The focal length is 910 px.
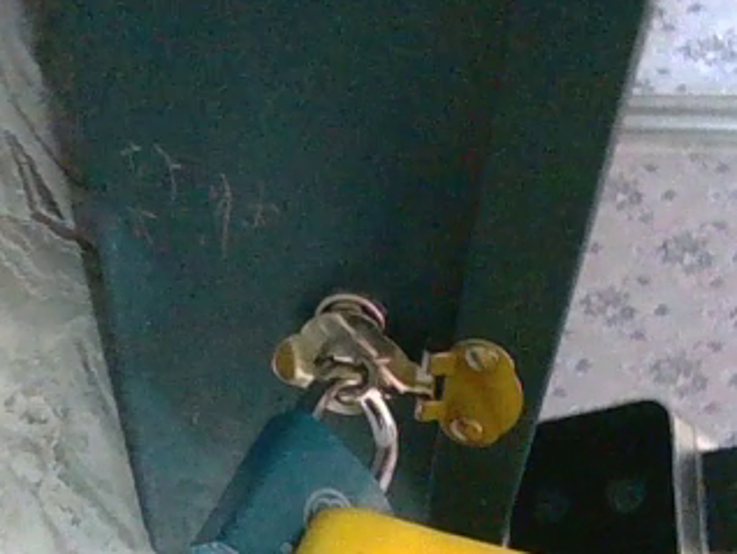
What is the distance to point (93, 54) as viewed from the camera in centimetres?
12.6

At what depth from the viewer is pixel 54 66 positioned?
0.16m

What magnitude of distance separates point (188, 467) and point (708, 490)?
0.10 meters

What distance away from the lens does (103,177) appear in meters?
0.14

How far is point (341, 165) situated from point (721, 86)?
806 millimetres

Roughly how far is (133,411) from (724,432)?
2.261 feet

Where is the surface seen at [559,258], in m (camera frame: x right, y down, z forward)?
(0.025, -0.002, 0.121)

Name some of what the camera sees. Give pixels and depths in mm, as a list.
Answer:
- teal padlock [279, 494]: 118 mm
- blue box [276, 35]: 117 mm

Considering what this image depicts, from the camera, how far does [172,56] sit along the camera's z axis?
0.403 feet

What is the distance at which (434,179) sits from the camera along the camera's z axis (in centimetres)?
12.3

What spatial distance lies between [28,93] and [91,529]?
0.286ft

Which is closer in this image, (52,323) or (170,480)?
(52,323)

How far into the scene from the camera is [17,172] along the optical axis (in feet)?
0.49

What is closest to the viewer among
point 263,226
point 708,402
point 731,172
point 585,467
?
point 263,226

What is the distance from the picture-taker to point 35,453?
0.16 meters

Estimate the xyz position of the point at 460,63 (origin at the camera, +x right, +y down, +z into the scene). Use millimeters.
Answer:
(11, -26, 112)

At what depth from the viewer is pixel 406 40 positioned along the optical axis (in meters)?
0.11

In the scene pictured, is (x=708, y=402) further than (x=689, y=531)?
Yes
